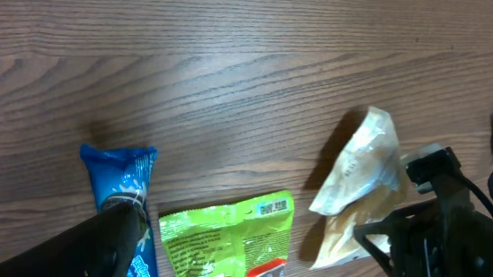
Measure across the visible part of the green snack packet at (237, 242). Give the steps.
True span ~ 13.0 cm
Edges: (169, 257), (289, 232)
Span in the image = sqrt((289 - 169)**2 + (257 - 232)**2) = 123 px
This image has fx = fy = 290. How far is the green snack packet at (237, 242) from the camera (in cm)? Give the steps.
Distance = focal length * true span / span in the image = 290 * 13.0 / 123 = 30.7 cm
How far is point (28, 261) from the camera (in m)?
0.06
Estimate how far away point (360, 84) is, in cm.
37.0
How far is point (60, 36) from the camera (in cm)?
25.4
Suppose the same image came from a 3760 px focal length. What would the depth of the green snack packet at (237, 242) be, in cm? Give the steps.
Distance = focal length * true span / span in the image = 3760 * 13.0 / 123 = 397.4 cm
